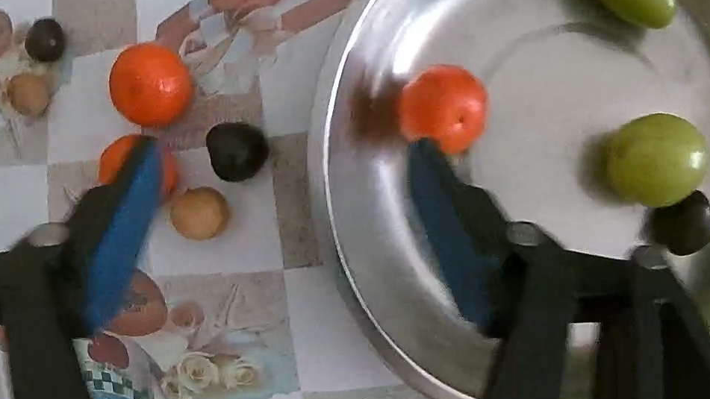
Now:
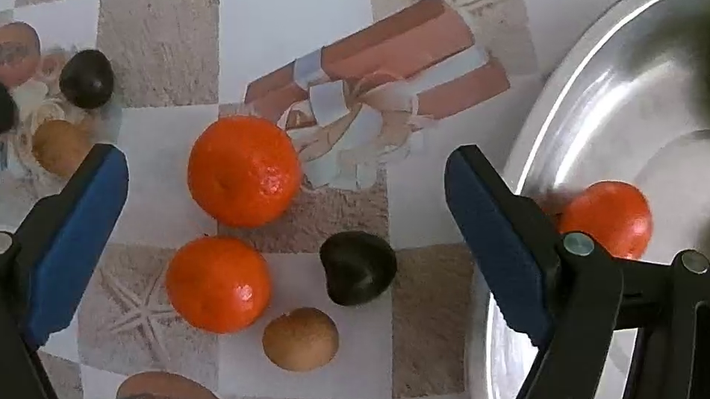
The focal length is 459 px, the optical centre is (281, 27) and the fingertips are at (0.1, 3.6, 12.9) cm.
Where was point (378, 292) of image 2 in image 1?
[256, 169]
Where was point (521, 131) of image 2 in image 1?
[339, 26]
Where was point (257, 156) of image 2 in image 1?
[155, 71]
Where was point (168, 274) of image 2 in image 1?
[99, 170]
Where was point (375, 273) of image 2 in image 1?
[249, 152]
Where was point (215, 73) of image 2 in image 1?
[134, 21]
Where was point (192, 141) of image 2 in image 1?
[110, 67]
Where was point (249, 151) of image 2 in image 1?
[149, 68]
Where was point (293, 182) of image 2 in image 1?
[185, 88]
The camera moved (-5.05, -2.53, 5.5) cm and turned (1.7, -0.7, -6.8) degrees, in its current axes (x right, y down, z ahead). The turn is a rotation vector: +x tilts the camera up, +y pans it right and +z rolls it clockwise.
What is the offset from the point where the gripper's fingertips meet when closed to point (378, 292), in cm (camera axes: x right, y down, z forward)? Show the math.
Same point in image 1: (256, 169)
Lens distortion: too large to triangulate
Estimated depth ≈ 13.4 cm
Right of the camera ≈ 3.3 cm
Down from the camera ≈ 9.0 cm
From the fingertips = (right, down, depth) - fingertips = (3.3, 9.0, 13.4) - (0.1, 3.6, 12.9) = (3.2, 5.4, 0.5) cm
Is that point where the fingertips would close? no
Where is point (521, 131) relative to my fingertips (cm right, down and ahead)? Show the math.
Same point in image 1: (339, 26)
Lens distortion: too large to triangulate
Estimated depth ≈ 12.8 cm
Right of the camera ≈ 7.6 cm
Down from the camera ≈ 3.3 cm
From the fingertips = (right, down, depth) - fingertips = (7.6, 3.3, 12.8) - (0.1, 3.6, 12.9) = (7.5, -0.3, -0.1) cm
Is that point where the fingertips would close? no
